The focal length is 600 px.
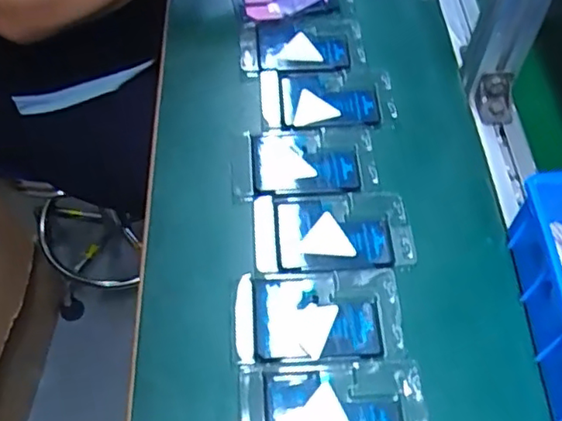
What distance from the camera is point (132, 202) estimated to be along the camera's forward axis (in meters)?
0.885

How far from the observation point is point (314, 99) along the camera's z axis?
0.564 m

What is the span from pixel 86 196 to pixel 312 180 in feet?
1.528

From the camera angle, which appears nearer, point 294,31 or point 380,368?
point 380,368

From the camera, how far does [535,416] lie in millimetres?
415

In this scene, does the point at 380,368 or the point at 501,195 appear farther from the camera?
the point at 501,195

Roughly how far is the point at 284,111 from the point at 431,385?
276mm

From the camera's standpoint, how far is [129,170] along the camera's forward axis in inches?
33.30

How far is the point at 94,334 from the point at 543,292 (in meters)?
1.037

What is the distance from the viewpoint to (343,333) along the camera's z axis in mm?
435

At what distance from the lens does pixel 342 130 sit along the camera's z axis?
1.799ft

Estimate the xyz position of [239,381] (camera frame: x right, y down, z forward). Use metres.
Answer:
(-0.029, 0.122, 0.422)

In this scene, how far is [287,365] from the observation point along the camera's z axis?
423 mm

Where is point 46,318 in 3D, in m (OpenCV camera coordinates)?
(-0.453, 0.209, 1.136)

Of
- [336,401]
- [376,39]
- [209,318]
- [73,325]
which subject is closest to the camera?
[336,401]

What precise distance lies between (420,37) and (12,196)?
684 mm

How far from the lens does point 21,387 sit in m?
1.115

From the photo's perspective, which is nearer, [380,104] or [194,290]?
[194,290]

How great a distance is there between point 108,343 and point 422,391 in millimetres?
982

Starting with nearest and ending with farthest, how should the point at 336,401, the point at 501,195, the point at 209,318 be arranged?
the point at 336,401 → the point at 209,318 → the point at 501,195

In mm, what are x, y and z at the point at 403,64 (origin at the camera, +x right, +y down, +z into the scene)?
(120, -143, 593)

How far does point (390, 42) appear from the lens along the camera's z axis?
619 mm

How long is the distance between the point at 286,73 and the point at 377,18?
0.136 meters
